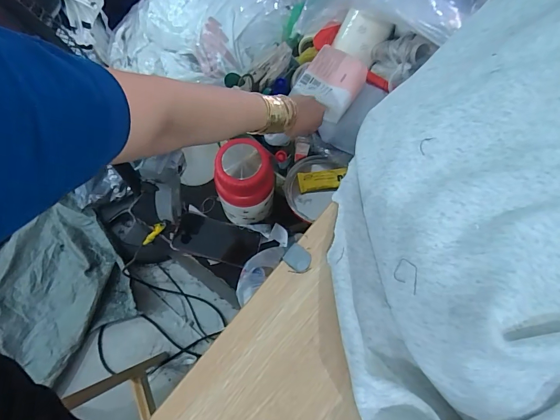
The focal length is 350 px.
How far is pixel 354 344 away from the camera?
269 millimetres

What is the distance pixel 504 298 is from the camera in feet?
0.72

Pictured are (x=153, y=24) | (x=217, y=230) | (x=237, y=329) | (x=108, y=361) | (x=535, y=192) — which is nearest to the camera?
(x=535, y=192)

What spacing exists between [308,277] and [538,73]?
0.24 metres

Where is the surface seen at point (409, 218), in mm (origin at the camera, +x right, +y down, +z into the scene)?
(104, 7, 282)

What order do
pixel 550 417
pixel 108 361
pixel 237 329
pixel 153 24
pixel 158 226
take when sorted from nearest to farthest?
pixel 550 417 < pixel 237 329 < pixel 158 226 < pixel 108 361 < pixel 153 24

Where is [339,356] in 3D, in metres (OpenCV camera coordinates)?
(0.049, 0.119, 0.287)

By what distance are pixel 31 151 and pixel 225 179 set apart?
0.34 meters

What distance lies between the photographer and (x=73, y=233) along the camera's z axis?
1.11m

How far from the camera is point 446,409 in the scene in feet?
0.87

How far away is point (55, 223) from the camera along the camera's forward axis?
1.11 metres

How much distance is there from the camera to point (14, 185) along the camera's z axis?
185 mm

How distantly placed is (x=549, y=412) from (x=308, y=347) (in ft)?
0.53

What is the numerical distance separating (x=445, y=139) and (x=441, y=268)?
11.1cm

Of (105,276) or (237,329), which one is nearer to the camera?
(237,329)

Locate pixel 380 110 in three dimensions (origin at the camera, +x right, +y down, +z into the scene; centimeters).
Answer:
(10.5, -10.3, 36.5)

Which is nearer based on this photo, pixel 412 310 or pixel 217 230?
pixel 412 310

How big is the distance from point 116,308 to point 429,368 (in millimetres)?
991

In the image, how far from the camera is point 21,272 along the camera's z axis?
105.4cm

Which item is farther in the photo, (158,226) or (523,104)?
(158,226)

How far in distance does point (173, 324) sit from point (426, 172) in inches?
36.96

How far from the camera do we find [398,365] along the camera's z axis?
0.924ft

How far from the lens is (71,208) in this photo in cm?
111.7
